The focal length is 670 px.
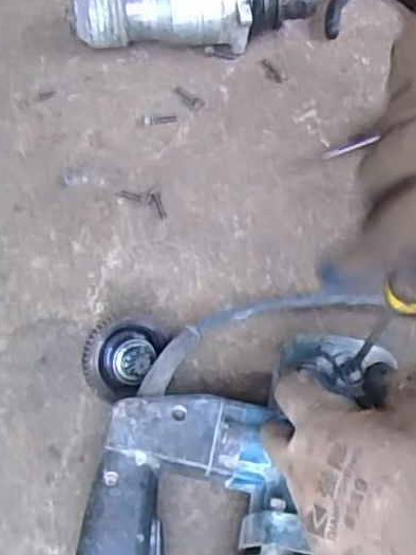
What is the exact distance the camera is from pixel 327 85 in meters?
0.613

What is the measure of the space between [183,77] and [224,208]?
5.60 inches

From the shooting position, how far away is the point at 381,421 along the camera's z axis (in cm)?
33.3

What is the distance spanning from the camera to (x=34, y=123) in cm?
56.7

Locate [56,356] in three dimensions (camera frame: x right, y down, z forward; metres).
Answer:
(-0.111, 0.058, 0.487)

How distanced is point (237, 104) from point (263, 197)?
0.316ft

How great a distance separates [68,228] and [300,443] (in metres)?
0.274

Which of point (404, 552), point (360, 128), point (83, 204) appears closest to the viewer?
point (404, 552)

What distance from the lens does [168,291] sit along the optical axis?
51.3cm

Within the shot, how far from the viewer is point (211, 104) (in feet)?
1.946

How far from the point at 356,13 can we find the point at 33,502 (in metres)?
0.535

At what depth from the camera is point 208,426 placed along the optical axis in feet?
1.346

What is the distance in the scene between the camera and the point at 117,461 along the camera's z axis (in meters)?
0.401

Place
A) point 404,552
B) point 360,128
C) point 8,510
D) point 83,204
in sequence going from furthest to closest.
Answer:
point 360,128, point 83,204, point 8,510, point 404,552

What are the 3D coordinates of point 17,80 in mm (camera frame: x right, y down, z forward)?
(-170, -175, 586)

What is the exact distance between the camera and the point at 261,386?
493mm

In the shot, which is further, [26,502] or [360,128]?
[360,128]

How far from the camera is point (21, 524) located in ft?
1.429

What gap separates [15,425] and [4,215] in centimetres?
16.7

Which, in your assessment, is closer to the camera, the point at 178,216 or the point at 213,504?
the point at 213,504

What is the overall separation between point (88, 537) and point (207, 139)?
0.338 meters

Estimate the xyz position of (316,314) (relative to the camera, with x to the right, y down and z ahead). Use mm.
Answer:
(82, 28, 512)

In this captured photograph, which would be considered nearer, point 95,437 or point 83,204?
point 95,437
